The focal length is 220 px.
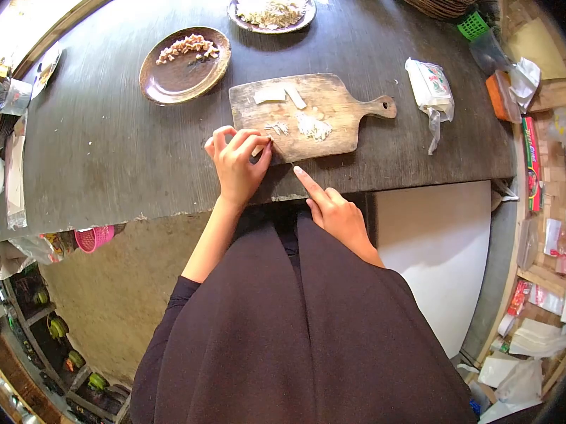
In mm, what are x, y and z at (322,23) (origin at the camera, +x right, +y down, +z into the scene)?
(92, -416, 344)

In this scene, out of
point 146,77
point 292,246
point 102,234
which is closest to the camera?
point 292,246

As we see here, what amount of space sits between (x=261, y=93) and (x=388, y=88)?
0.269 m

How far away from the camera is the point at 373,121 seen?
378 mm

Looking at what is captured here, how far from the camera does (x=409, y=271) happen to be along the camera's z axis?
51.4cm

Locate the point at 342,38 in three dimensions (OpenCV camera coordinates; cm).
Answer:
(13.4, -37.5, 35.2)

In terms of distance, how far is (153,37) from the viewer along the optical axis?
0.320 metres

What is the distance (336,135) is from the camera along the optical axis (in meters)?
0.364

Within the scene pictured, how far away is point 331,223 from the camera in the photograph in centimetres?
30.4

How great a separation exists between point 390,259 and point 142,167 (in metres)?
0.625

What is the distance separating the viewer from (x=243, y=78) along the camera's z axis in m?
0.353

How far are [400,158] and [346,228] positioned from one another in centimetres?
21.8

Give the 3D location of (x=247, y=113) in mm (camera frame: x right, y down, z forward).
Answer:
(-60, -172, 350)

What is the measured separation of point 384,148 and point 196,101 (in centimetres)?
37.4

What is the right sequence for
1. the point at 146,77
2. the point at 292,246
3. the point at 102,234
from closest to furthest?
the point at 292,246
the point at 146,77
the point at 102,234

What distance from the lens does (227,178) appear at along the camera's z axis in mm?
322

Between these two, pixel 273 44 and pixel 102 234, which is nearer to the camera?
pixel 273 44

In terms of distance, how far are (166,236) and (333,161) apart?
1.366m

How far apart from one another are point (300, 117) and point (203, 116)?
179 mm

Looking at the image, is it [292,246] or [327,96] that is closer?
[292,246]

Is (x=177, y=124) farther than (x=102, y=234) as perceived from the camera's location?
No

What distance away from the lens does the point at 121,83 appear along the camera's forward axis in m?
0.333

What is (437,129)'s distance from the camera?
36.8 centimetres
